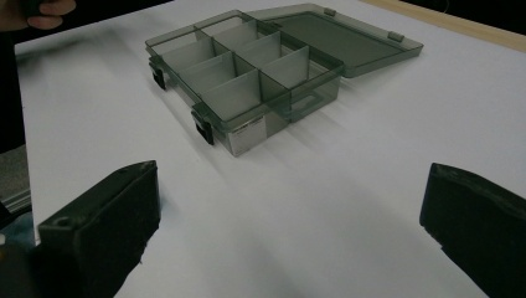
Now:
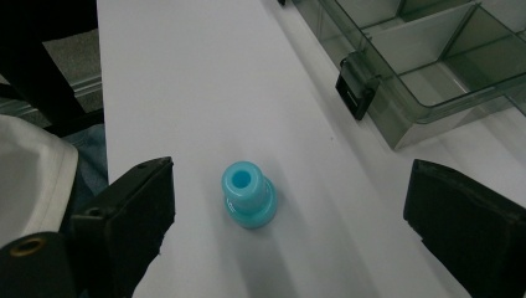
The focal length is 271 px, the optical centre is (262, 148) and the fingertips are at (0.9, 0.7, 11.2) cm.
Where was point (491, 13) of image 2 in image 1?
[267, 73]
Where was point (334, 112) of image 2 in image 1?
[198, 144]
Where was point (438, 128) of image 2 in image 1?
[253, 136]
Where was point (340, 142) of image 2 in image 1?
[203, 161]
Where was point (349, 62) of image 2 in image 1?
[194, 111]
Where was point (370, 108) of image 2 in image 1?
[214, 135]
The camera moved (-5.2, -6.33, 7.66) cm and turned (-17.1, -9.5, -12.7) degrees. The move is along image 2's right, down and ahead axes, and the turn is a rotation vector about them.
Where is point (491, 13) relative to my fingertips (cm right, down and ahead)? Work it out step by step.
Match in image 1: (267, 73)
Lens distortion: small
Without the rotation = (267, 73) rotated by (17.1, 9.5, 12.7) degrees = (346, -19)
Parallax in x = 346 − 491 = -145 px
Pixels from centre = 346 − 262 = 84 px
Depth = (focal length × move right − pixels from centre × move ahead) / parallax = (271 × (-5.2) − 84 × 7.66) / (-145) = (-1409.2 − 643.44) / (-145) = -2052.64 / (-145) = 14.2 cm
Right of the camera = (x − centre x) × depth / focal length = (491 − 262) × 14.2 / 271 = 12.0 cm
Down from the camera = (y − centre y) × depth / focal length = (13 − 148) × 14.2 / 271 = -7.1 cm
Offset = (right, down, depth) − fingertips = (12.0, -7.1, 14.2) − (0.9, 0.7, 11.2) = (11.1, -7.8, 3.0) cm
Between the fingers? no
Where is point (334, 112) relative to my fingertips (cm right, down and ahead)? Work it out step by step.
Match in image 1: (198, 144)
Lens distortion: small
Without the rotation = (198, 144) rotated by (17.1, 9.5, 12.7) degrees = (253, 52)
Parallax in x = 253 − 334 = -81 px
Pixels from centre = 253 − 262 = -9 px
Depth = (focal length × move right − pixels from centre × move ahead) / parallax = (271 × (-5.2) − (-9) × 7.66) / (-81) = (-1409.2 − (-68.94)) / (-81) = -1340.26 / (-81) = 16.5 cm
Right of the camera = (x − centre x) × depth / focal length = (334 − 262) × 16.5 / 271 = 4.4 cm
Down from the camera = (y − centre y) × depth / focal length = (112 − 148) × 16.5 / 271 = -2.2 cm
Offset = (right, down, depth) − fingertips = (4.4, -2.2, 16.5) − (0.9, 0.7, 11.2) = (3.5, -2.9, 5.3) cm
Between the fingers? no
